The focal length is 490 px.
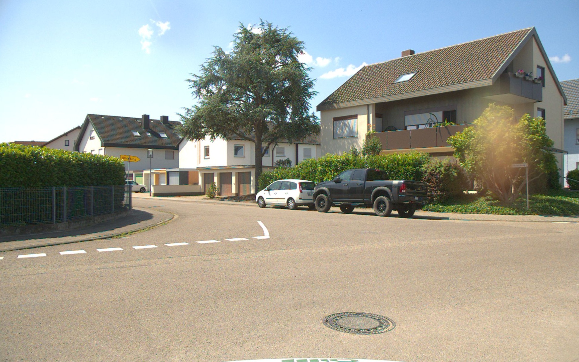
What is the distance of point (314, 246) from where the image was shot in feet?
34.5

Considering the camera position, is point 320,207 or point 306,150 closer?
point 320,207

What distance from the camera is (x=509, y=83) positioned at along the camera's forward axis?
28.0m

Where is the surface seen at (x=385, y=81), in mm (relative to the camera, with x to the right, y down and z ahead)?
(6615, -6680, 35414)

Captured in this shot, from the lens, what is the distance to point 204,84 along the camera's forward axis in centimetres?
3802

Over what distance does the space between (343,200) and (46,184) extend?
42.0 ft

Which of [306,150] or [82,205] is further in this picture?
[306,150]

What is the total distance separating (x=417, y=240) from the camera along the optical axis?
11.7 meters

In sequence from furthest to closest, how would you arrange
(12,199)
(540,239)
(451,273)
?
(12,199) > (540,239) > (451,273)

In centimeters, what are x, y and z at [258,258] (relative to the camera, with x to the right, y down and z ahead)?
(-66, 142, 895)

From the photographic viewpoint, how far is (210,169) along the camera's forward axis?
157 feet

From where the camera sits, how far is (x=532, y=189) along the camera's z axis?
27043 mm

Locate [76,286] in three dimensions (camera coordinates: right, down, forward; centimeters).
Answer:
(-295, 140, 660)

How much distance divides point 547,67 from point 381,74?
1142 centimetres

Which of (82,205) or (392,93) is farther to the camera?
(392,93)

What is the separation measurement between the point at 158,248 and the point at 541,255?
7.74m

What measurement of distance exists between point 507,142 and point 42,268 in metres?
19.9

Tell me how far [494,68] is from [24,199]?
25.1 meters

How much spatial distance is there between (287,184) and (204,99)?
10.7 meters

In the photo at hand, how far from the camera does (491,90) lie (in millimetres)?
28821

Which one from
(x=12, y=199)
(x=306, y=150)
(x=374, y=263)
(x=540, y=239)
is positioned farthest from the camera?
(x=306, y=150)

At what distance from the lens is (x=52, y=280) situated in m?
7.13

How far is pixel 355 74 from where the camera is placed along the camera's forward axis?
1597 inches
